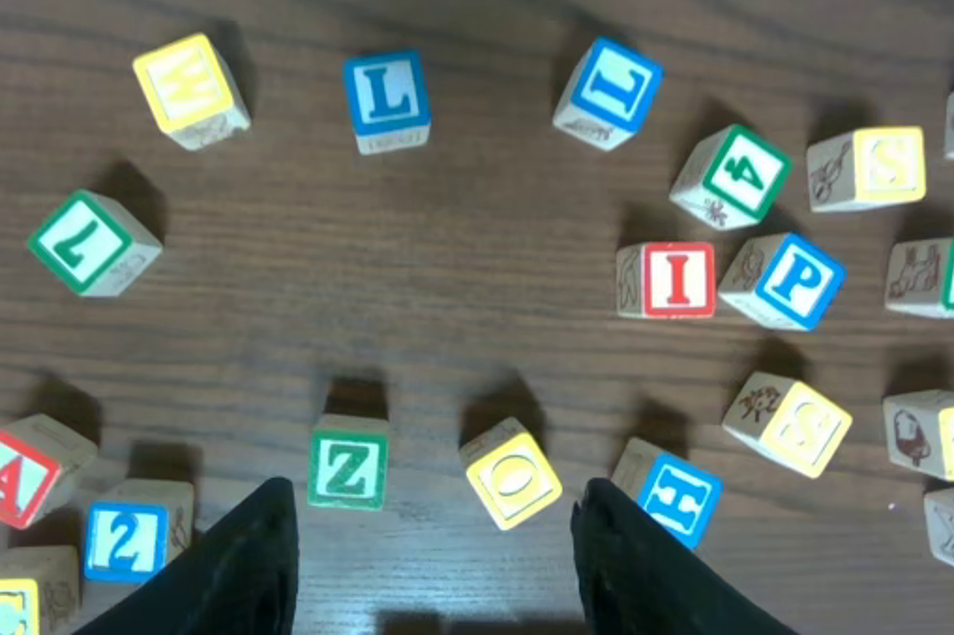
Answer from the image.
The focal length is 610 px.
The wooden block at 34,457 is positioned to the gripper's left.
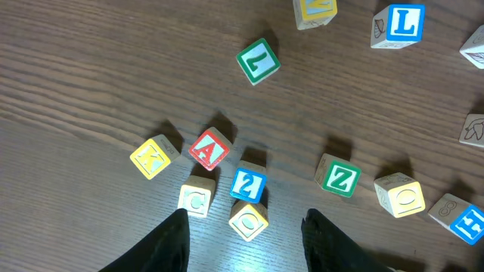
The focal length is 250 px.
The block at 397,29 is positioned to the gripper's right.
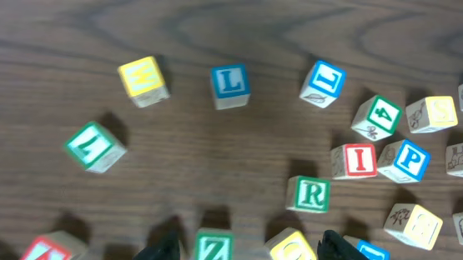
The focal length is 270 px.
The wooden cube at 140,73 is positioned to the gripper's left.
